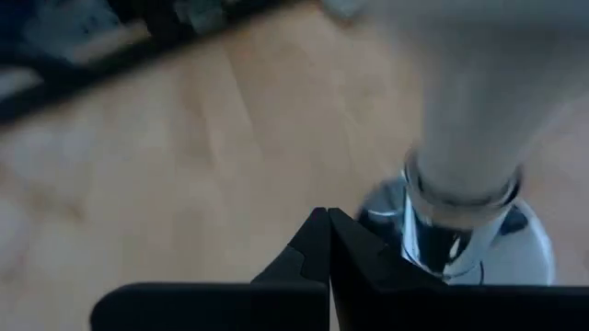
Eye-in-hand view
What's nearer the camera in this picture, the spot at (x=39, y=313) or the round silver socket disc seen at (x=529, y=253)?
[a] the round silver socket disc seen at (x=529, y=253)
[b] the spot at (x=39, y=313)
a
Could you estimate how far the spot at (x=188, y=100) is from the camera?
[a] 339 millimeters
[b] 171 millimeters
a
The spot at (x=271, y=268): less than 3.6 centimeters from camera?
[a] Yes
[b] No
b
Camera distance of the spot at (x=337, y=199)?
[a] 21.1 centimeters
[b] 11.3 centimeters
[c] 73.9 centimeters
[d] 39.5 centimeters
a
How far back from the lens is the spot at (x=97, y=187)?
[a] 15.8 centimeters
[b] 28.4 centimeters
b
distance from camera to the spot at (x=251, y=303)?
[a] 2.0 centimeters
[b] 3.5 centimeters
b
